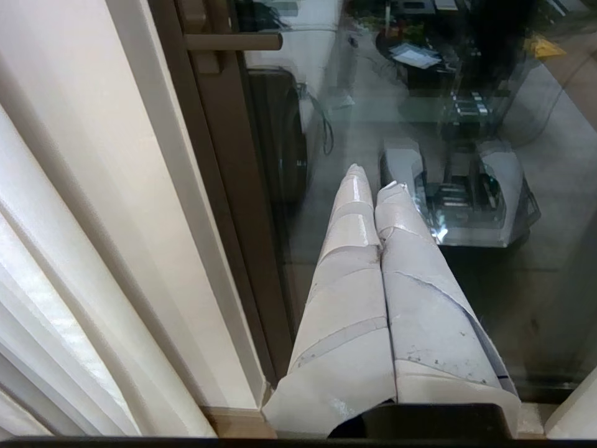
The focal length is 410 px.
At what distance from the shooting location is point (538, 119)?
0.609 m

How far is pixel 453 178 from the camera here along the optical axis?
0.692m

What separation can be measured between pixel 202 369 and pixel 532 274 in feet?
2.562

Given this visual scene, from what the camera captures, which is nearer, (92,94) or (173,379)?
(92,94)

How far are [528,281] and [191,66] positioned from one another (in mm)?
784

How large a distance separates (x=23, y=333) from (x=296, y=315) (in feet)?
1.703

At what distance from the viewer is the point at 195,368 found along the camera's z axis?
965 mm

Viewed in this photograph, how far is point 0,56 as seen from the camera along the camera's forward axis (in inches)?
19.82

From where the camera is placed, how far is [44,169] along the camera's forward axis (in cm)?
59.9

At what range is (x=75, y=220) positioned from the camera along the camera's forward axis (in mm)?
603

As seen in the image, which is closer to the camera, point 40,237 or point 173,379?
point 40,237

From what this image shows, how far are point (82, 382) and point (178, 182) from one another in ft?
1.445

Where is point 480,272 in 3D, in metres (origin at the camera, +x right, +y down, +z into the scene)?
(0.400, 0.106, 0.846)

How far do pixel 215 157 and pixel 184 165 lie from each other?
0.051 metres

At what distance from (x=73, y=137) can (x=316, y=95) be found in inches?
13.45

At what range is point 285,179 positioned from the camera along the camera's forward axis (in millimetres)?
722

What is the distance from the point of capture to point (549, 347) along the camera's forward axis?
39.58 inches

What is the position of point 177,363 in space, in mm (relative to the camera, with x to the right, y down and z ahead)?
(-275, 323, 954)

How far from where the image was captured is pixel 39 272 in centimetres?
58.4

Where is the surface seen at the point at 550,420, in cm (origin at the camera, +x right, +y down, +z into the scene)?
(69.1, 54.1, 102.6)
